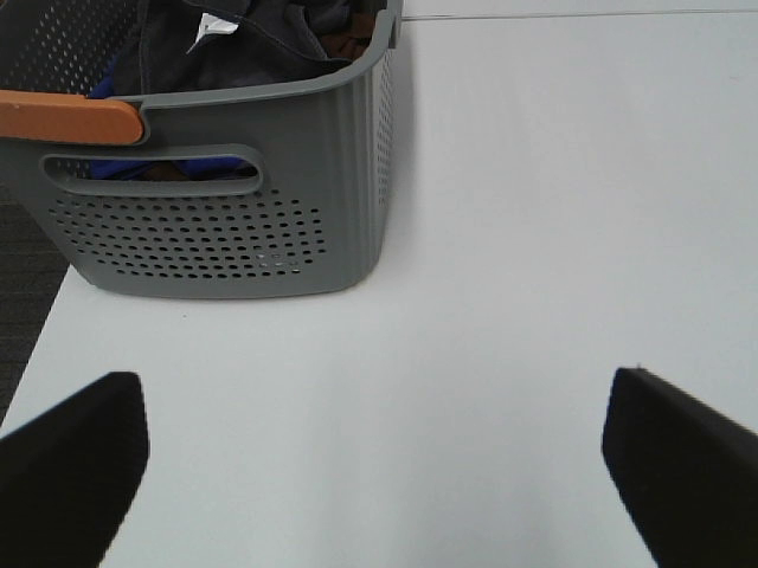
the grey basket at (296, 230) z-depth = 37.0 centimeters
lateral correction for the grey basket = left
